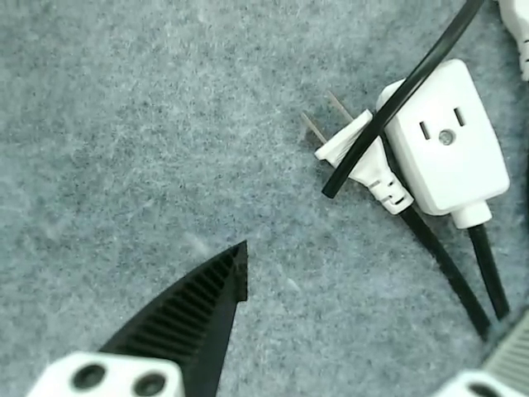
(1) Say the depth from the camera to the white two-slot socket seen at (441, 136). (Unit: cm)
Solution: Roughly 13.0 cm from the viewpoint.
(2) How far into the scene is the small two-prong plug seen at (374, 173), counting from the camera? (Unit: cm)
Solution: It's about 13.8 cm away.
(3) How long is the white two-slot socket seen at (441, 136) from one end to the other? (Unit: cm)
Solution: 5.1 cm.
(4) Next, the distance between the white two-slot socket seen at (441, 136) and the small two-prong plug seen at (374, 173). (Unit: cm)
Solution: Roughly 2.6 cm in a straight line.
